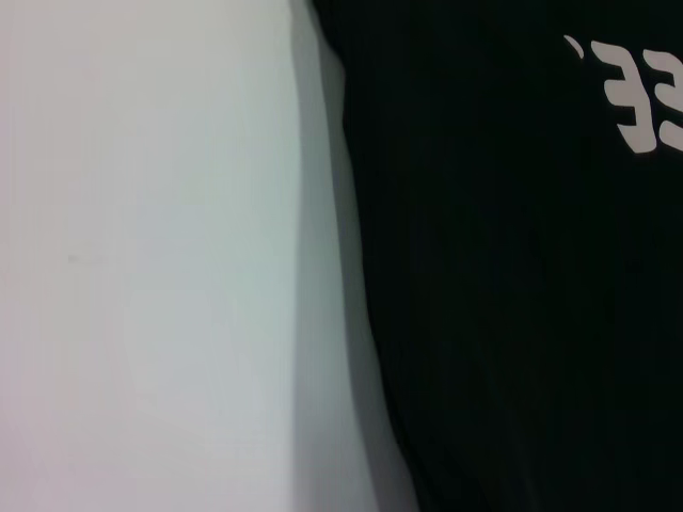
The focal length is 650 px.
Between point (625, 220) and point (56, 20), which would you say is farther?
point (625, 220)

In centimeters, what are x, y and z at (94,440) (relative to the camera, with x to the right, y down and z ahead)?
(-5.8, 4.4, 15.8)

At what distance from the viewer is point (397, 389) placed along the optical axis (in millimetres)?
196

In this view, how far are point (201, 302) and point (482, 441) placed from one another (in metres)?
0.09

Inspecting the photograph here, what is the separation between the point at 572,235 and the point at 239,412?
14.2 centimetres

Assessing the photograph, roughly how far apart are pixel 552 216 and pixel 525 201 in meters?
0.01

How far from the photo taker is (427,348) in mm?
196

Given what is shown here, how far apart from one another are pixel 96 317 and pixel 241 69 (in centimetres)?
8.9

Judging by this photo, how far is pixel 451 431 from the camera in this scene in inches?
7.53

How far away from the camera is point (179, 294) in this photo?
176 millimetres

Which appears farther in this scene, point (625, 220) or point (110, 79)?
point (625, 220)

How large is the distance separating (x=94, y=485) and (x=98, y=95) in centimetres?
10.1

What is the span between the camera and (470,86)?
0.24 m

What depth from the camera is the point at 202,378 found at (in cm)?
17.3

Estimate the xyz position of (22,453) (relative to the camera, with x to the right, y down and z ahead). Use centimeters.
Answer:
(-7.1, 4.4, 15.0)

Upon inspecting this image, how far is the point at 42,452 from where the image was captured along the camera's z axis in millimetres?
152

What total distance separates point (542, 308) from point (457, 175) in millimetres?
56

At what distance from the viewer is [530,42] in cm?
26.7

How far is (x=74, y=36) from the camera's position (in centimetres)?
17.9

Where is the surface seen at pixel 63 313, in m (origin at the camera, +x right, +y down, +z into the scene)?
(-0.066, 0.013, 0.161)
